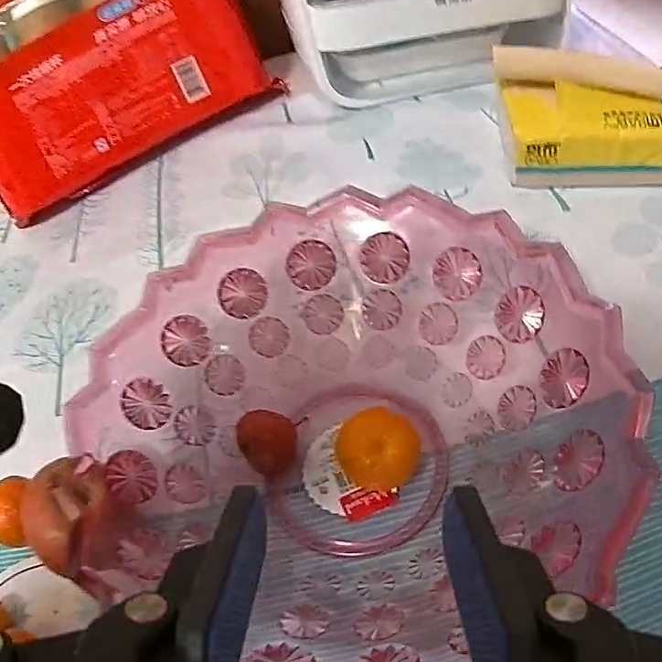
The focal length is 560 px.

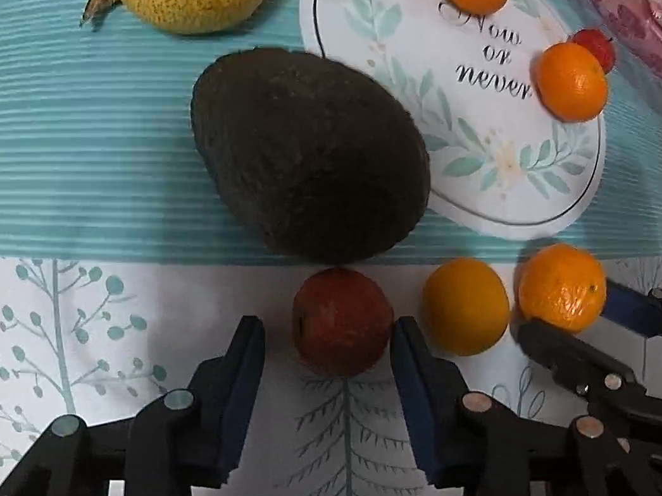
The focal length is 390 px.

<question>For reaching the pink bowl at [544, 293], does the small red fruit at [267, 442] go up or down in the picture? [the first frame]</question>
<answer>up</answer>
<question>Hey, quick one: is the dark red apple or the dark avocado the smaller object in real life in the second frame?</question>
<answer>the dark red apple</answer>
